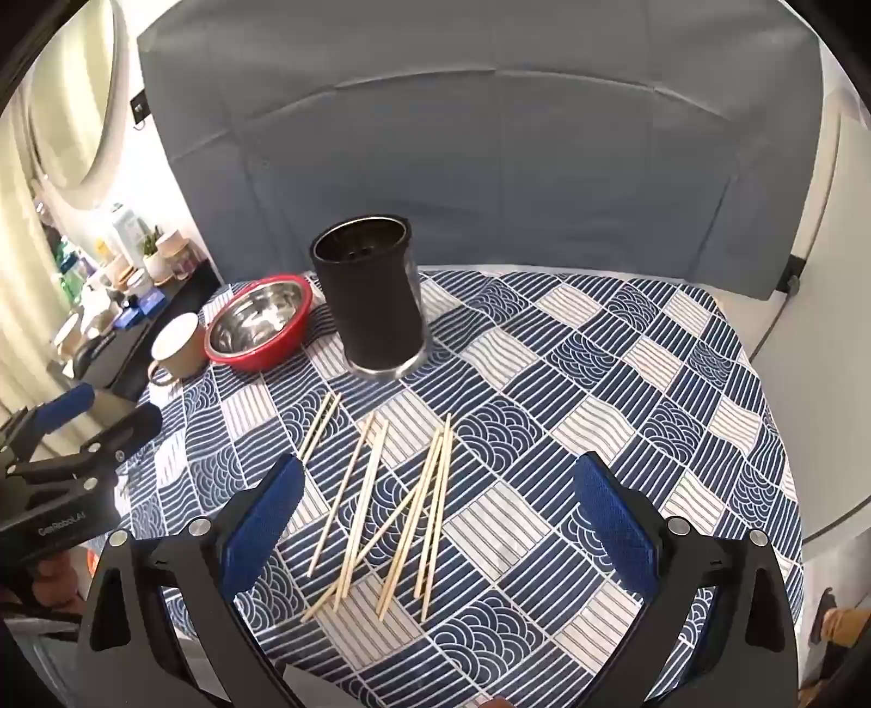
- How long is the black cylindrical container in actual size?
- About 7.6 in
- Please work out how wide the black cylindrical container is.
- About 3.8 in
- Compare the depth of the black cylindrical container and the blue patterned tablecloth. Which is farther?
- The blue patterned tablecloth
